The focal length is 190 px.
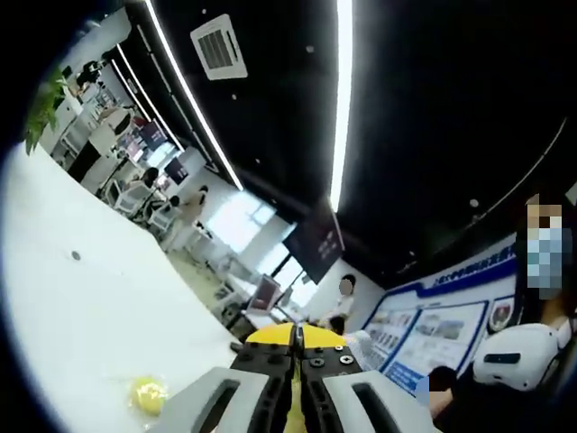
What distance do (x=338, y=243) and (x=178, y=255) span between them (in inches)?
141.71

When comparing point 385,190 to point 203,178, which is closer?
point 385,190

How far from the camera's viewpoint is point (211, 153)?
4.789 metres

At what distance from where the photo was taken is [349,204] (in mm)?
3214

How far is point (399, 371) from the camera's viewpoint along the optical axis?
1.485 metres

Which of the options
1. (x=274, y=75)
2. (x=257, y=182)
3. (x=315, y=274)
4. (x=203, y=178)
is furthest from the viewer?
(x=203, y=178)

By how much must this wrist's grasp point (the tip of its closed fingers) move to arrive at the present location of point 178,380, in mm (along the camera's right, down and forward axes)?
(-286, 296, 169)

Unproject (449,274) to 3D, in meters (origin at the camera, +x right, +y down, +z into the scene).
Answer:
(2.015, 0.504, 1.915)

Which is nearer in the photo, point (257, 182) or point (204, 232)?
point (204, 232)

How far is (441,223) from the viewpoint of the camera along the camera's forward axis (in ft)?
6.852

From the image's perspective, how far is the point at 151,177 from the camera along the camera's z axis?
71.42 inches

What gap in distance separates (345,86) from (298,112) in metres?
1.208

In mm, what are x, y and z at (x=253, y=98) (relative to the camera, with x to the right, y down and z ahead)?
(-687, -2135, 2326)

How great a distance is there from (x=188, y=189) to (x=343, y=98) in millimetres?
5519

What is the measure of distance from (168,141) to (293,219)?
5025 mm

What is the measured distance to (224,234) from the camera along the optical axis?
482.5 cm

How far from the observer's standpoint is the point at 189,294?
829mm

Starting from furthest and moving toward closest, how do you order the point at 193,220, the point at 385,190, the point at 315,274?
the point at 193,220, the point at 385,190, the point at 315,274

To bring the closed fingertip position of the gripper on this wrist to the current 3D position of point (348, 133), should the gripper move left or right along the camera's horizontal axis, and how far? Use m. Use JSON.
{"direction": "right", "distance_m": 0.490}

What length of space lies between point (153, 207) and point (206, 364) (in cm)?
300.6

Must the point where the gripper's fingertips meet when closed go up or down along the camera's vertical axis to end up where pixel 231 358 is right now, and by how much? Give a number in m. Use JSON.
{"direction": "down", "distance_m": 0.412}

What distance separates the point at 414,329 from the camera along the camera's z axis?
190.5 centimetres

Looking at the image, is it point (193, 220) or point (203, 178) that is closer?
point (193, 220)

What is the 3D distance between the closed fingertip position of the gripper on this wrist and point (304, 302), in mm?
4494

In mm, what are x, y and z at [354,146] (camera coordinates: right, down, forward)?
(720, -1147, 2161)

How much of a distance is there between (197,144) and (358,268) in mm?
5796

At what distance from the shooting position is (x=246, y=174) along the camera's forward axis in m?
4.678
